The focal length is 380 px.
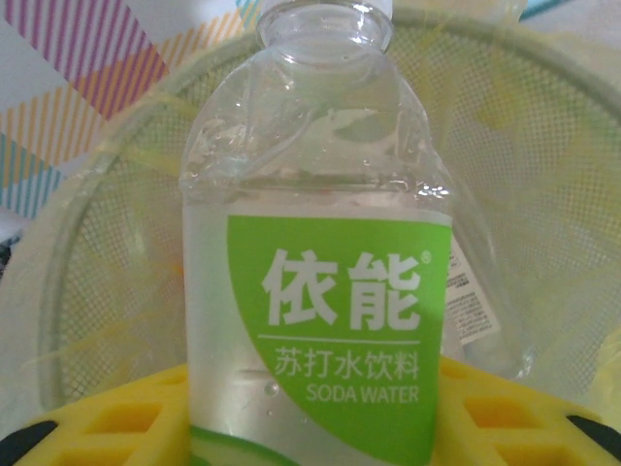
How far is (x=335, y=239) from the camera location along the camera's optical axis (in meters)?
0.066

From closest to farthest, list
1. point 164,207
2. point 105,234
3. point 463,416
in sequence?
point 463,416 < point 105,234 < point 164,207

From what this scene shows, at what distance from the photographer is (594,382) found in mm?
149

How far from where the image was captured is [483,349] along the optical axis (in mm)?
230

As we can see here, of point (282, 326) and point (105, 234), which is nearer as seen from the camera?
point (282, 326)

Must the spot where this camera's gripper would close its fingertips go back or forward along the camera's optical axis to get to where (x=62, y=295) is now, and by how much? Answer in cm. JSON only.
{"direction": "forward", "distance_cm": 6.5}

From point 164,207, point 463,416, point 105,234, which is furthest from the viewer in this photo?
point 164,207

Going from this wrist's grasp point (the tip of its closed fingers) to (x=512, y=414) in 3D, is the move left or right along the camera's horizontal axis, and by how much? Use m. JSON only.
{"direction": "right", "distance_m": 0.036}

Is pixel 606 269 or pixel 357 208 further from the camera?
pixel 606 269

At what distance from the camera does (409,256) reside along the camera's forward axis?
0.218ft

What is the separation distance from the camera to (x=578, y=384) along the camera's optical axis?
0.187 m

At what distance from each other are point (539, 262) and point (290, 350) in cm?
22.6

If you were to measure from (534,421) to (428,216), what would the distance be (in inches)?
1.49

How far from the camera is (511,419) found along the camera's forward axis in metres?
0.066

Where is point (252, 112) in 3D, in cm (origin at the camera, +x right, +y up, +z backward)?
(-1.2, 2.8, -8.7)

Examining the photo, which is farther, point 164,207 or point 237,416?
point 164,207

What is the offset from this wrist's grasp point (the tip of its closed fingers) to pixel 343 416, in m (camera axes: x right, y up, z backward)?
(0.006, 0.005, 0.029)

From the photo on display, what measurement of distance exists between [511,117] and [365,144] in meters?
0.158

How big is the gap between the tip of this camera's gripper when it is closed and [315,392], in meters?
0.031

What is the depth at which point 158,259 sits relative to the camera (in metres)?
0.220

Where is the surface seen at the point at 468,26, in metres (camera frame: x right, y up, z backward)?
(0.077, 0.098, -0.178)

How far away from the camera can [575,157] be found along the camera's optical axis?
17.8cm

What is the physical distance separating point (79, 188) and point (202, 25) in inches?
10.31

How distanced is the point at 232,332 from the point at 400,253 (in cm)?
3.2

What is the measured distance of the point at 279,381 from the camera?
0.209 feet

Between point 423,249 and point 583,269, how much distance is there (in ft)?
0.589

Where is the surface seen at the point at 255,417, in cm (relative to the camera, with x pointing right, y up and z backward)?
(-0.8, -3.1, -6.4)
